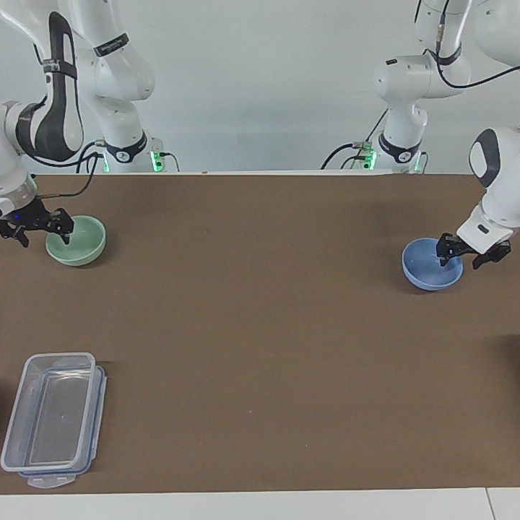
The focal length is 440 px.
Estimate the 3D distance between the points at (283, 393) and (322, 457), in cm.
13.8
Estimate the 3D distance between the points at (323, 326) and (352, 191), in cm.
42.8
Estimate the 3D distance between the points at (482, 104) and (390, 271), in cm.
118.8
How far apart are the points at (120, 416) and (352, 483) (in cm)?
45.2
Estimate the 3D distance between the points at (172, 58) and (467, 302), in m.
1.303
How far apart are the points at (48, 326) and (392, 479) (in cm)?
76.4
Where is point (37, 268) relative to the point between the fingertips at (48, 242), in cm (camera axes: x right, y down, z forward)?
-3.3, 6.1, 1.4
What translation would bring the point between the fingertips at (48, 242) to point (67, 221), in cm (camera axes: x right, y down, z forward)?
7.3, -4.3, -6.6
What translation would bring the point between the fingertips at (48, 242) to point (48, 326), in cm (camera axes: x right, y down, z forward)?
3.3, 18.5, -7.1
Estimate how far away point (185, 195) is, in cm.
119.9
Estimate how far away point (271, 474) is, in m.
0.800
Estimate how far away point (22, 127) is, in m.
0.791
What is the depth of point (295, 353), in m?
0.942
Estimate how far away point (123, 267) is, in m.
1.058
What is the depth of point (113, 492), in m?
0.777
